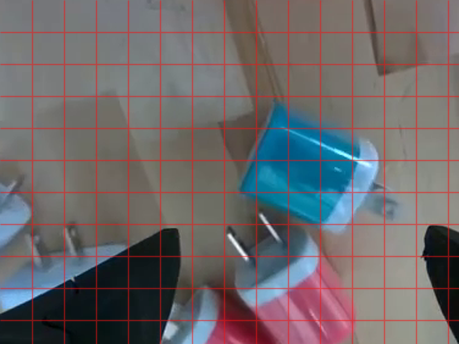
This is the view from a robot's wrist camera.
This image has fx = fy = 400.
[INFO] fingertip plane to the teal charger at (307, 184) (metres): 0.016
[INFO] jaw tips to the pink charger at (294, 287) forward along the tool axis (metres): 0.013
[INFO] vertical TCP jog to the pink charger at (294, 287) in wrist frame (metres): down 0.021
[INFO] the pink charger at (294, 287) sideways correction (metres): left 0.004
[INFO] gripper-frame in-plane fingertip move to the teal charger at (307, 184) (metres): left 0.001; up 0.013
